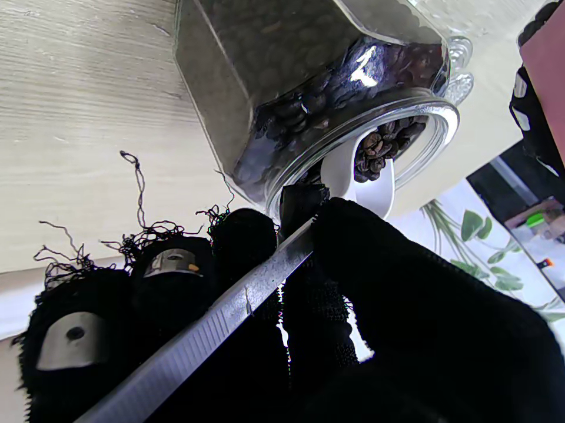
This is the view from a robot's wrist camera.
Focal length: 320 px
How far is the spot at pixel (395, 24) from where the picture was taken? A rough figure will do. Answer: 13cm or so.
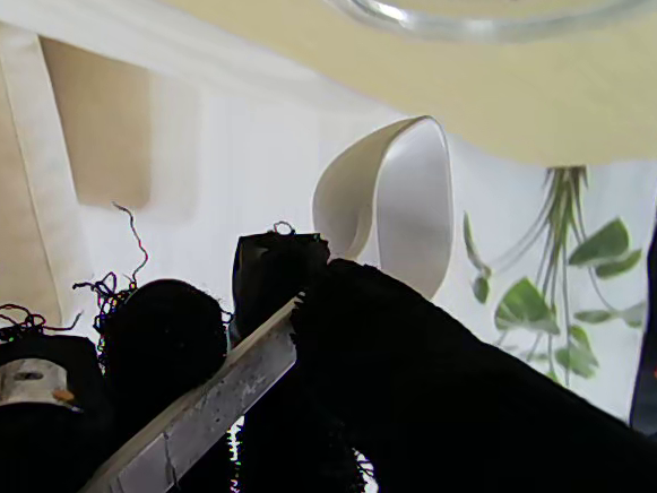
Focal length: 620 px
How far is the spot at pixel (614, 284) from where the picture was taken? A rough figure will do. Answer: 103cm or so.
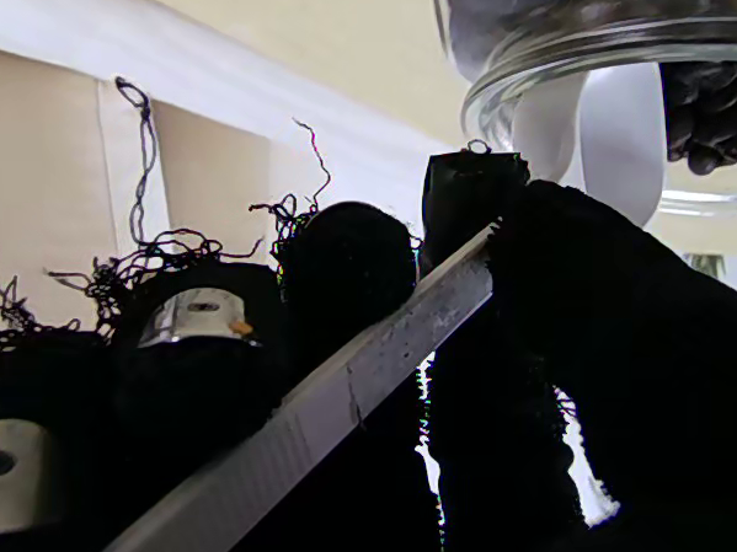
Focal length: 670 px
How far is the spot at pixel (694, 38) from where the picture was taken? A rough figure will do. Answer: 10cm or so.
